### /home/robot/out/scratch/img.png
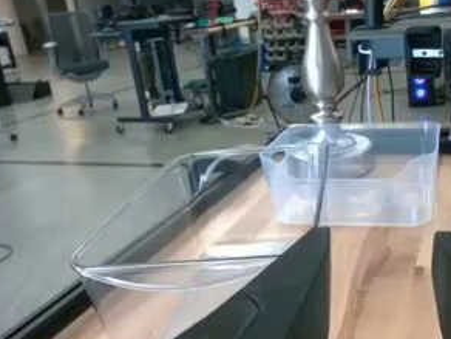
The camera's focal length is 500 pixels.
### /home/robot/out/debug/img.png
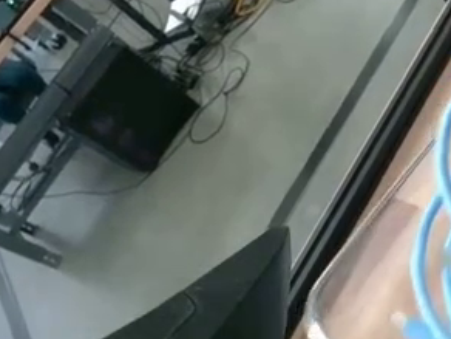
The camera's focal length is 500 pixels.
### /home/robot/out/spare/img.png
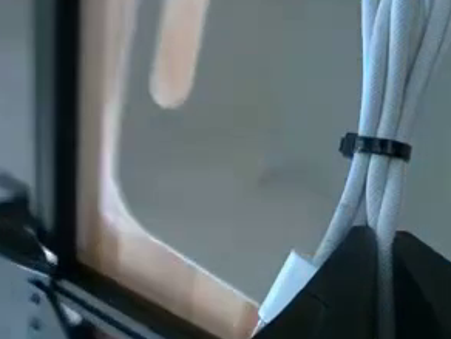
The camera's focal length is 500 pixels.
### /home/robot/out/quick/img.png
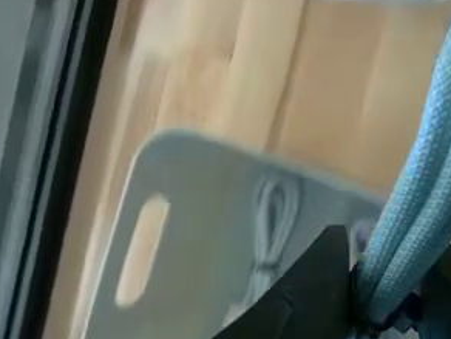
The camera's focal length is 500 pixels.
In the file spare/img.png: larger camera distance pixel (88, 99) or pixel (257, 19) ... pixel (88, 99)
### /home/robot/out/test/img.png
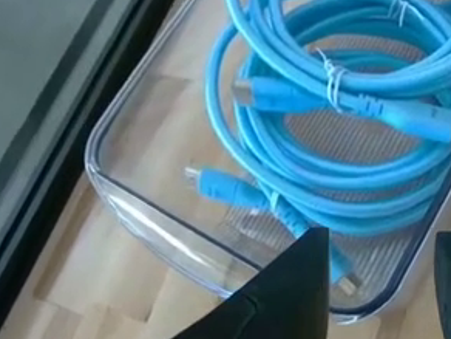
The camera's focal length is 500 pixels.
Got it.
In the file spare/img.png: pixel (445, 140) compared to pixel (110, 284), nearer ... pixel (445, 140)
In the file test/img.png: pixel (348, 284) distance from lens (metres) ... 0.3
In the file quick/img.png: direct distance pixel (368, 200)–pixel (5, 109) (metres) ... 1.8
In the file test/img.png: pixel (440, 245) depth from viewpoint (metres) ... 0.1
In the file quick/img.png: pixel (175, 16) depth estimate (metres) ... 0.3
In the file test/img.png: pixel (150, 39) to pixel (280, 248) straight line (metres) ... 0.2
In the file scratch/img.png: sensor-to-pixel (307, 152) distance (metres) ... 0.5
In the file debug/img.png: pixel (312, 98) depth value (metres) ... 2.2
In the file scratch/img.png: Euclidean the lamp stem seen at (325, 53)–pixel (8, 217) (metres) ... 2.9
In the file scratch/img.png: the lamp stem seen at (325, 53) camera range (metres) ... 0.6
